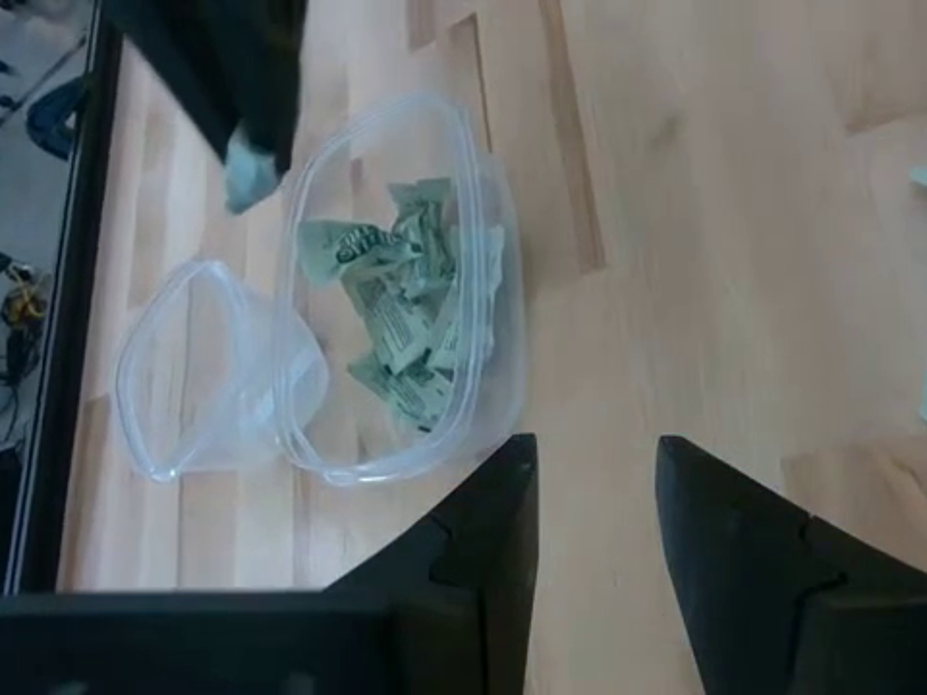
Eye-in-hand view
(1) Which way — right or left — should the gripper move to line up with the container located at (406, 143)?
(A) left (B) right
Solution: A
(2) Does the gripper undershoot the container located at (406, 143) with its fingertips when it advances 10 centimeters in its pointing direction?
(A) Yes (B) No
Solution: A
